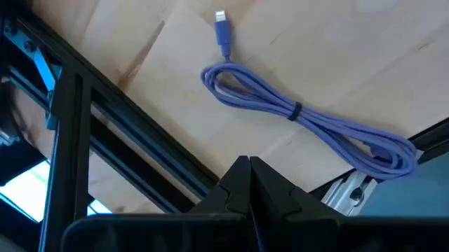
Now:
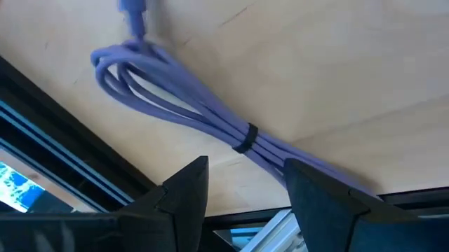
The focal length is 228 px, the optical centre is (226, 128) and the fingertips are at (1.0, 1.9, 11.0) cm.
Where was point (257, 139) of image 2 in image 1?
[303, 109]
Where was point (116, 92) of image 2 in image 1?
[219, 93]
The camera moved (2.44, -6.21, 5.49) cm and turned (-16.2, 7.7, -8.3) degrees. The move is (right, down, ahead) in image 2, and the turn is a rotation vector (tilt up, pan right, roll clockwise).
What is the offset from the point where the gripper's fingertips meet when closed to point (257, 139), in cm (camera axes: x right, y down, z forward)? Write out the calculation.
In image 1: (303, 109)
Lens distortion: small
Corrected for the turn = (303, 109) rotated by (16.2, -7.7, 8.3) degrees = (280, 53)
Shift in y = 53 - 139 = -86 px
Pixels from centre = 53 - 128 = -75 px
Depth = (focal length * move down - pixels from centre * move ahead) / shift = (228 * (-6.21) - (-75) * 5.49) / (-86) = (-1415.88 - (-411.75)) / (-86) = -1004.13 / (-86) = 11.7 cm
Right of the camera = (x - centre x) * depth / focal length = (257 - 226) * 11.7 / 228 = 1.6 cm
Down from the camera = (y - centre y) * depth / focal length = (139 - 128) * 11.7 / 228 = 0.6 cm
Offset = (right, down, depth) - fingertips = (1.6, 0.6, 11.7) - (1.0, 1.9, 11.0) = (0.6, -1.3, 0.7) cm
Between the fingers? maybe
